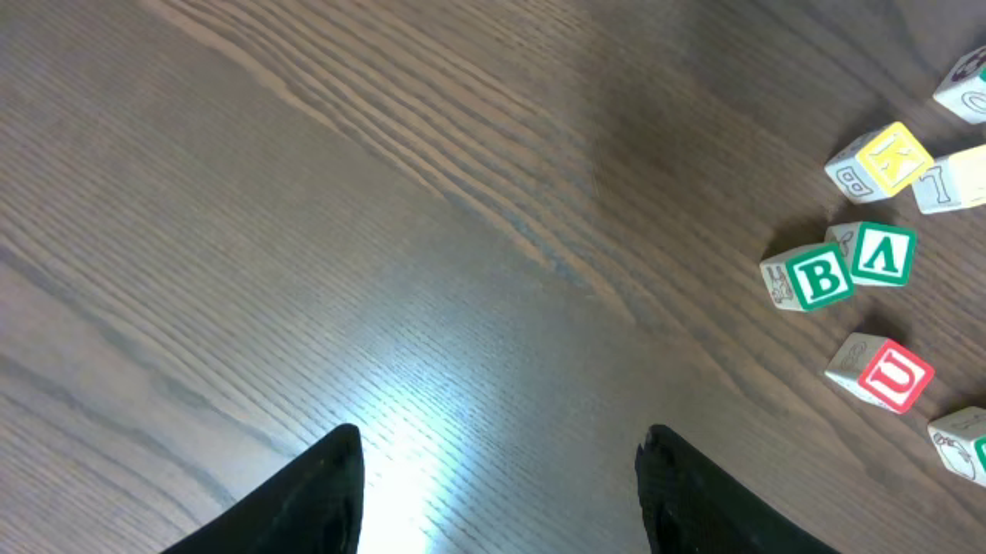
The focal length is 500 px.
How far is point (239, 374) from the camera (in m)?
0.32
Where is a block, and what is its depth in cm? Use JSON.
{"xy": [878, 370], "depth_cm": 26.5}
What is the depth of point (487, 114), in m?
0.31
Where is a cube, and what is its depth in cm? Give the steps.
Pixel: (885, 160)
Opposite edges: (859, 139), (899, 190)
Apparent size = sqrt((899 - 859)^2 + (190 - 139)^2) = 65 px
True size: about 3.4 cm
Distance = focal length * true size / apparent size = 500 * 3.4 / 65 = 26.2 cm
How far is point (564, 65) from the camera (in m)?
0.31
